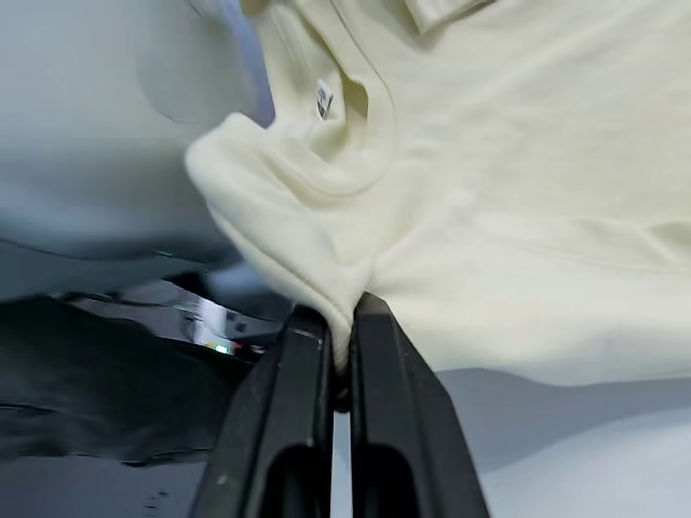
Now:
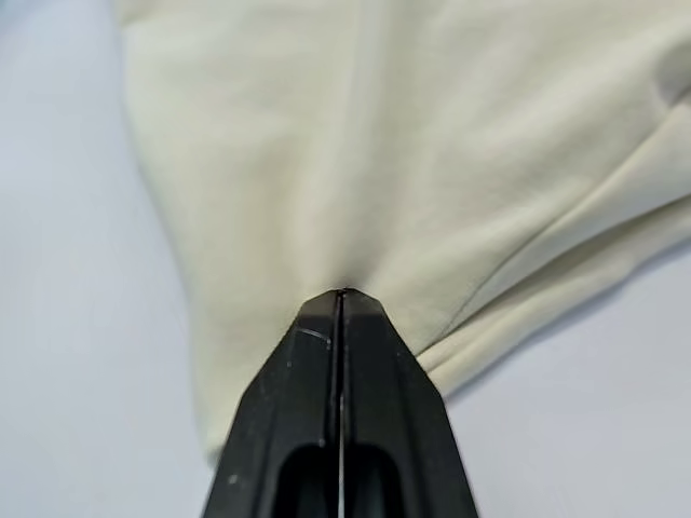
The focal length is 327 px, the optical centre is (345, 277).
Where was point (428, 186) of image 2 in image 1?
out of view
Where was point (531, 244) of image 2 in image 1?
out of view
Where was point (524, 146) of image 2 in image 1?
out of view
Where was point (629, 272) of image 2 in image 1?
out of view
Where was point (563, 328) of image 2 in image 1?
out of view
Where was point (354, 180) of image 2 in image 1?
out of view
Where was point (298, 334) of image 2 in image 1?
on the gripper
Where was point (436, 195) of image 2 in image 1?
out of view
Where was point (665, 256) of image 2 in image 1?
out of view
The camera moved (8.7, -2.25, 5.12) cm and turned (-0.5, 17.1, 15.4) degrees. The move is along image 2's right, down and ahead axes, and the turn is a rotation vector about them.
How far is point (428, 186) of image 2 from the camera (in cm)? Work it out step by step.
Match in image 1: out of view, so can't triangulate
Depth ≈ 9.8 cm
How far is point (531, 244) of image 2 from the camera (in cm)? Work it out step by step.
Match in image 1: out of view, so can't triangulate
Depth ≈ 9.3 cm
